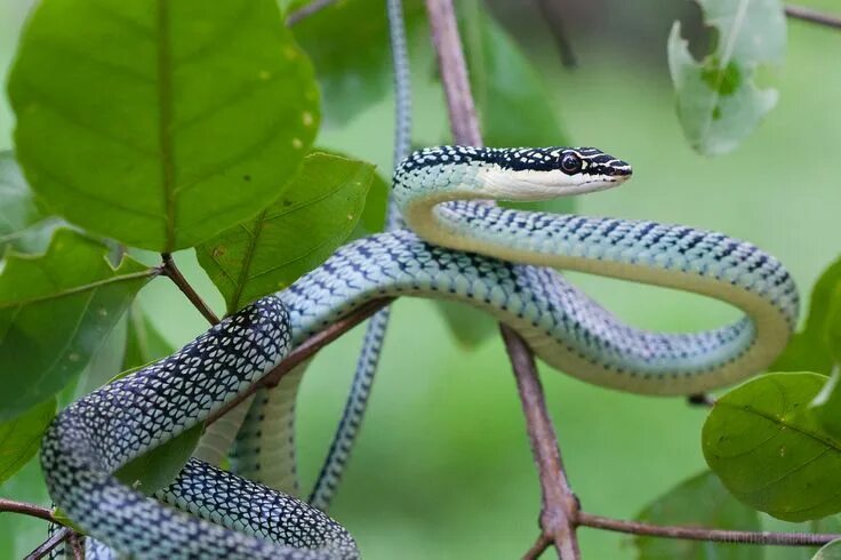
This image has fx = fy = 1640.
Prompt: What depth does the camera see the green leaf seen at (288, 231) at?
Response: The depth is 0.363 m.

